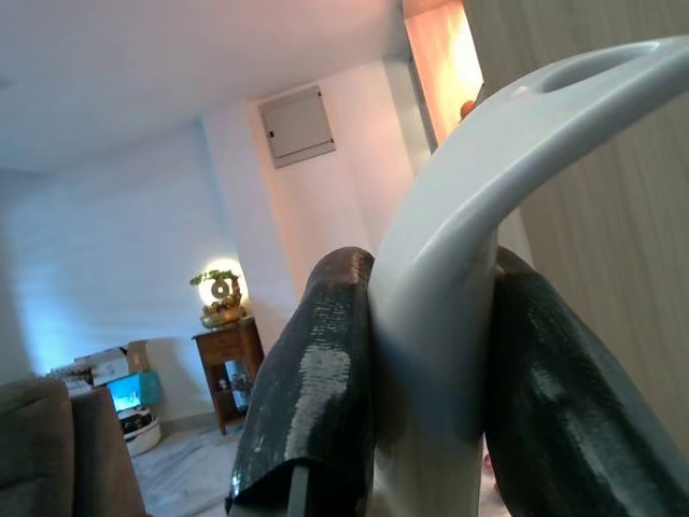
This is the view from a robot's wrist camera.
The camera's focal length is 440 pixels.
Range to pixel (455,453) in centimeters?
About 8 cm

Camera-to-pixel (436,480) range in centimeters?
About 8 cm

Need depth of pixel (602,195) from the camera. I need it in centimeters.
About 88 cm

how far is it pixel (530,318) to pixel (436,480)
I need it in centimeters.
About 4 cm

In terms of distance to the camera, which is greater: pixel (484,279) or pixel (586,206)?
Pixel (586,206)

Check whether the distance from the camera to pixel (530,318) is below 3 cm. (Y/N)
N

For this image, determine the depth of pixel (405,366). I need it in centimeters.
About 7 cm

